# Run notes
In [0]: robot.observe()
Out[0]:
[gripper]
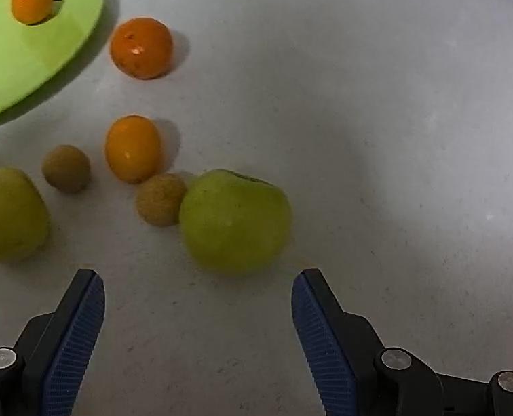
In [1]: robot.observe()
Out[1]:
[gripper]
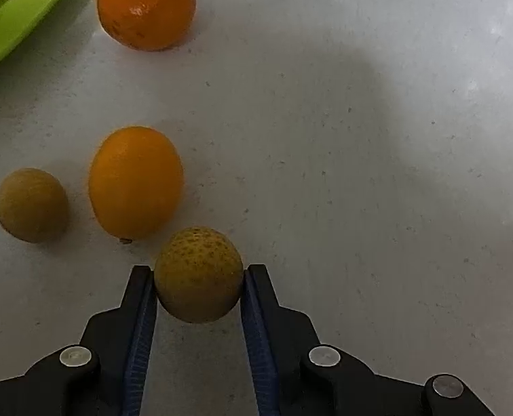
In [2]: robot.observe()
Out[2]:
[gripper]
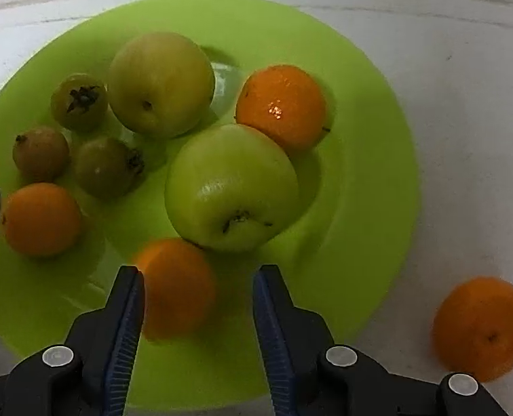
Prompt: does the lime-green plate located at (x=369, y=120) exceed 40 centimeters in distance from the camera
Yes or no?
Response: No.

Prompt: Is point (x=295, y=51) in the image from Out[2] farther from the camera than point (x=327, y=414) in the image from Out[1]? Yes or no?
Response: Yes.

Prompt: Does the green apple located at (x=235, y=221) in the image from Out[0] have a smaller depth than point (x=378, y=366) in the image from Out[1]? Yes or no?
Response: No.

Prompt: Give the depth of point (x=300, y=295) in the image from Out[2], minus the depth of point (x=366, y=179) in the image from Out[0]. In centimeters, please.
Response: -7.5 centimeters.

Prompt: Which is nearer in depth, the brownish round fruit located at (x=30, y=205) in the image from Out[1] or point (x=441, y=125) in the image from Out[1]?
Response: The brownish round fruit located at (x=30, y=205) in the image from Out[1].

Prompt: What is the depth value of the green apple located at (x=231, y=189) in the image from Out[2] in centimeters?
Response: 14.0 centimeters.

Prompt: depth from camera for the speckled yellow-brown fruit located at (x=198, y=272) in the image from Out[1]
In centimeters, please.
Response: 11.1 centimeters.

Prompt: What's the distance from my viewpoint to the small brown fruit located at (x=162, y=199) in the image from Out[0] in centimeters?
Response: 20.1 centimeters.

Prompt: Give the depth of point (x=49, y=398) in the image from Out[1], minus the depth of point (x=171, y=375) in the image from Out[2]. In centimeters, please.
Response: -8.0 centimeters.

